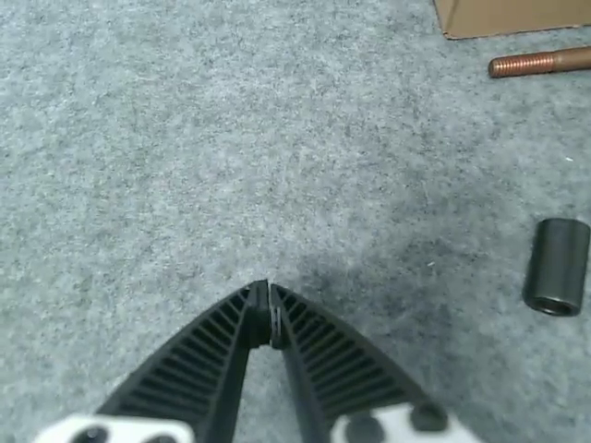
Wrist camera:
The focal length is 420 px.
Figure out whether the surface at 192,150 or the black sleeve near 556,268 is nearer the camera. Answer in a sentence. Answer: From the camera's viewpoint, the closer of the black sleeve near 556,268 and the surface at 192,150 is the black sleeve near 556,268.
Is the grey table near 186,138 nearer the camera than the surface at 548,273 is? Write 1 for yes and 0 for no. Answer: 0
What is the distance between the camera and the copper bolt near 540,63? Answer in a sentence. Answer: The camera is separated from the copper bolt near 540,63 by 19.9 centimetres.
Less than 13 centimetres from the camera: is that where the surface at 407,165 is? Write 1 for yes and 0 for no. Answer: 0
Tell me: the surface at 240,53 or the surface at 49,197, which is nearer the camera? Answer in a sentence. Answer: Checking the surface at 240,53 against the surface at 49,197, the one with less depth is the surface at 49,197.
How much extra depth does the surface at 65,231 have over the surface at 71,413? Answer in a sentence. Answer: Behind the surface at 71,413, at a greater camera distance, sits the surface at 65,231, by 3.1 centimetres.
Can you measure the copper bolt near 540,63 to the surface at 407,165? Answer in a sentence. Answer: distance from the copper bolt near 540,63 to the surface at 407,165 is roughly 8.3 centimetres
